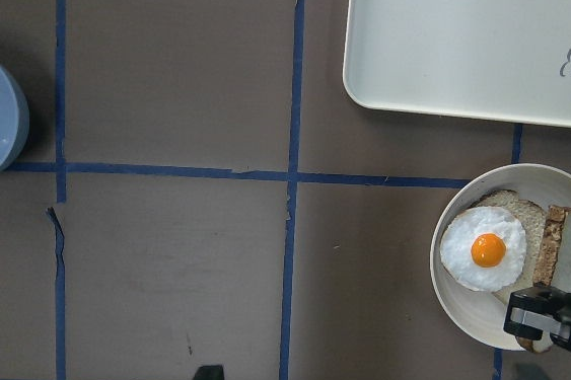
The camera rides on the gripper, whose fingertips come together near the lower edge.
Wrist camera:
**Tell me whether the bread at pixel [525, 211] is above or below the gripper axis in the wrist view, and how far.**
up 18 mm

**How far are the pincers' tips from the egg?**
356 mm

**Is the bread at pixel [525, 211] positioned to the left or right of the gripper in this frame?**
right

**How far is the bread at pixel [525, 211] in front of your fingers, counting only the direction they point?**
341 mm

